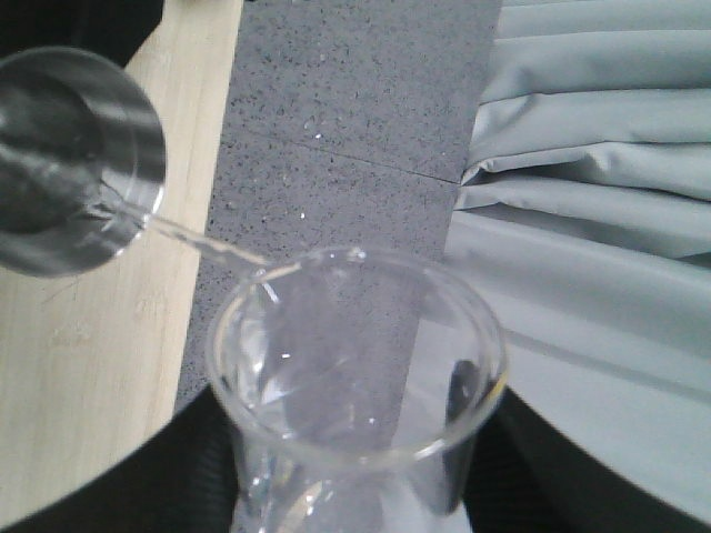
In this image, which is closer: the spot at pixel x=518, y=58 or the spot at pixel x=360, y=144?
Answer: The spot at pixel x=360, y=144 is closer to the camera.
The spot at pixel x=422, y=210 and the spot at pixel x=70, y=375: which is further from the camera?
Answer: The spot at pixel x=422, y=210, it's more distant.
Distance of the spot at pixel x=360, y=144 relative to the spot at pixel x=422, y=210?
Answer: ~4.9 inches
Report the depth value at the spot at pixel x=298, y=241.
Answer: It's 15.5 inches away.
Please compare the spot at pixel x=10, y=123 and the spot at pixel x=541, y=372 and say which is nearer to the camera.
Answer: The closer one is the spot at pixel x=10, y=123.
If I drew a straight line from the spot at pixel x=70, y=375 to the spot at pixel x=518, y=58, how long would it be?
Answer: The distance is about 18.4 inches.
Give an estimate of the distance between the spot at pixel x=541, y=372 and the spot at pixel x=10, y=123.
Answer: ~20.6 inches
